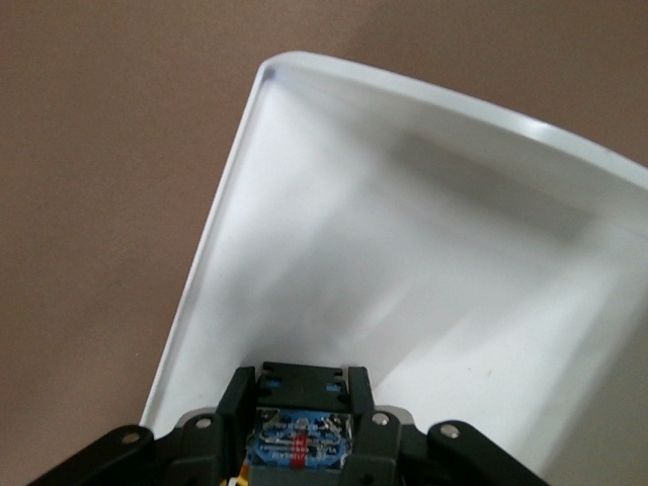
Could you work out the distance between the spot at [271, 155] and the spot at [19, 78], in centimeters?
15
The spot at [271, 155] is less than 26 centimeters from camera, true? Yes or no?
yes
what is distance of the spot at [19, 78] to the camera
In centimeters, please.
19
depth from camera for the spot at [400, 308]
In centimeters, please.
17
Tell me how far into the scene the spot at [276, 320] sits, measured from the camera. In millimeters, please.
152
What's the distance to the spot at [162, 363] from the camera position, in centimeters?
15
